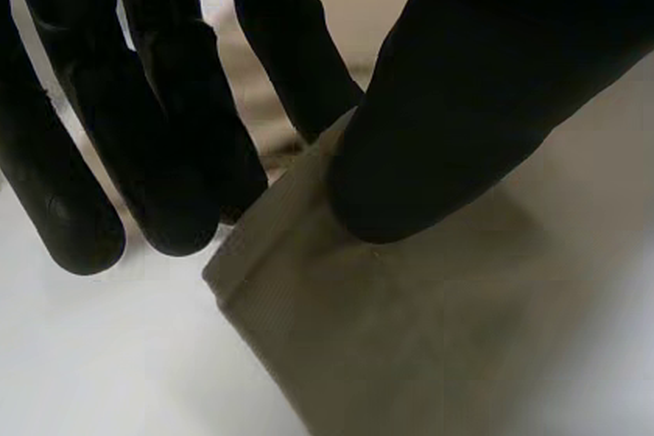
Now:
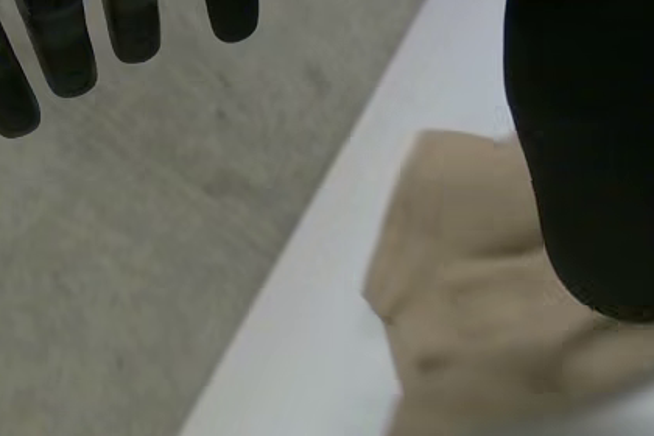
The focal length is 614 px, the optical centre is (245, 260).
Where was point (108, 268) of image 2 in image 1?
out of view
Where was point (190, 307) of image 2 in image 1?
out of view
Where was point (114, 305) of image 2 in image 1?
out of view
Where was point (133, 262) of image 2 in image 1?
out of view
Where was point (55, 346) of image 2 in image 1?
out of view
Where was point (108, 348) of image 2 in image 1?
out of view
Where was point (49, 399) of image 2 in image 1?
out of view
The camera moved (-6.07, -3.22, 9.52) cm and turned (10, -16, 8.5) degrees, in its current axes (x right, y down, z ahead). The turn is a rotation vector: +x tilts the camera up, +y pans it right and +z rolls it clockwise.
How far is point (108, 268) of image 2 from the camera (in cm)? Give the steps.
Same point in image 1: out of view, so can't triangulate
Estimated depth ≈ 67.9 cm
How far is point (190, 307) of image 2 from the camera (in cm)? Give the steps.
Same point in image 1: out of view, so can't triangulate
Estimated depth ≈ 71.1 cm
